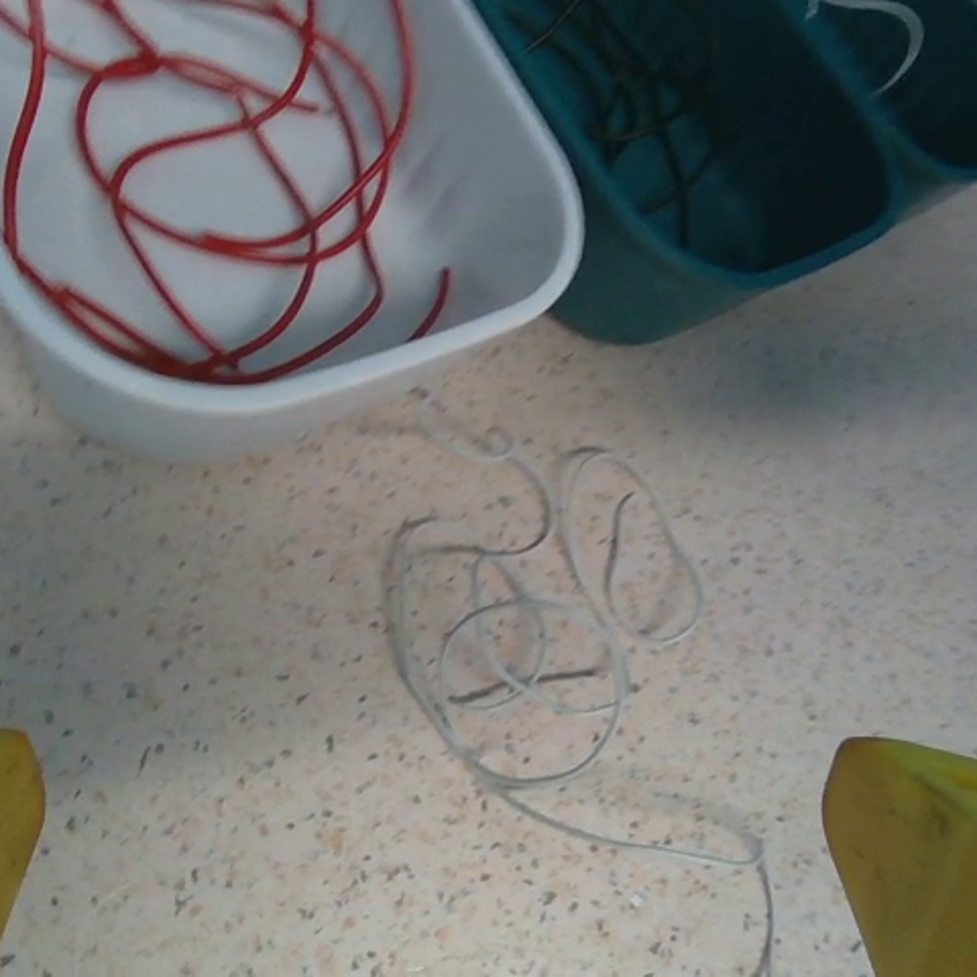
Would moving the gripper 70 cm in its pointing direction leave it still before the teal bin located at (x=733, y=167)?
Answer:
No.
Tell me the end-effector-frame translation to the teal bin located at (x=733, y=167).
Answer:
13.7 cm to the right; 3.9 cm up; 32.4 cm forward.
